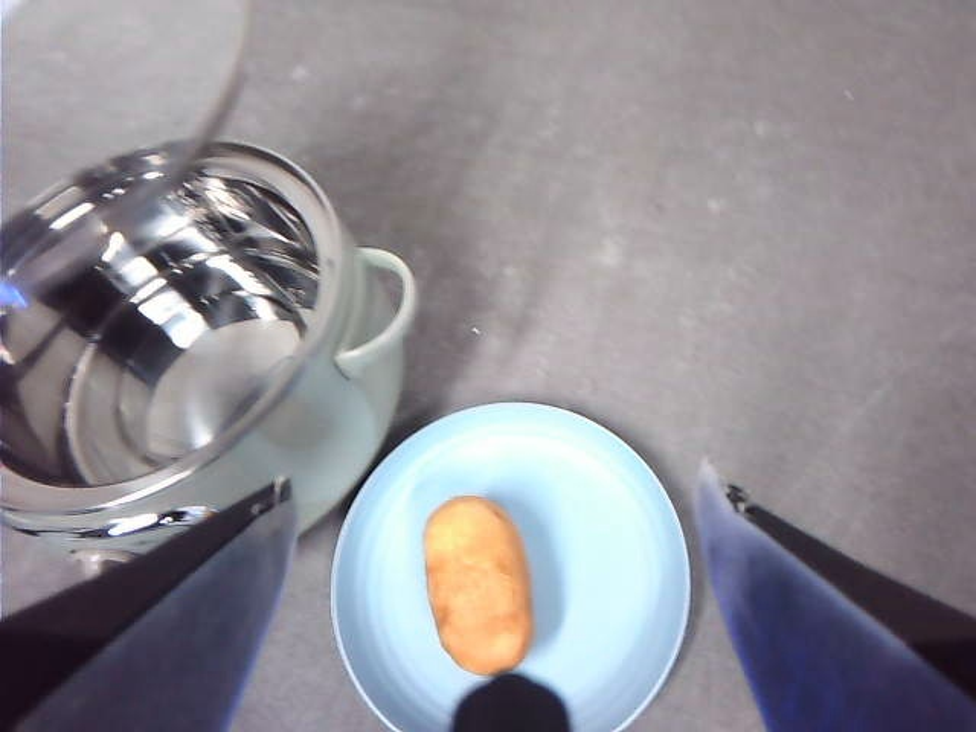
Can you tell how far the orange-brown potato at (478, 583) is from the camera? 0.355 meters
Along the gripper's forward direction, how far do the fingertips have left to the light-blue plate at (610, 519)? 0.235 meters
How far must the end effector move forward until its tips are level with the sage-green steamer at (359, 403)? 0.242 meters
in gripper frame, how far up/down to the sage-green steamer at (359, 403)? 0.090 meters down
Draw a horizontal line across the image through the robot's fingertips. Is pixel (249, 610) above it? no
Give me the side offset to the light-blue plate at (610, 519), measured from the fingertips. 0.067 meters to the right
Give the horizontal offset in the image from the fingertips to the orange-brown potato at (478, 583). 0.011 meters to the left
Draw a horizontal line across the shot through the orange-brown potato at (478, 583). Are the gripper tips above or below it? above
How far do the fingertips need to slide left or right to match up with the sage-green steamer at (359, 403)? 0.080 meters to the left
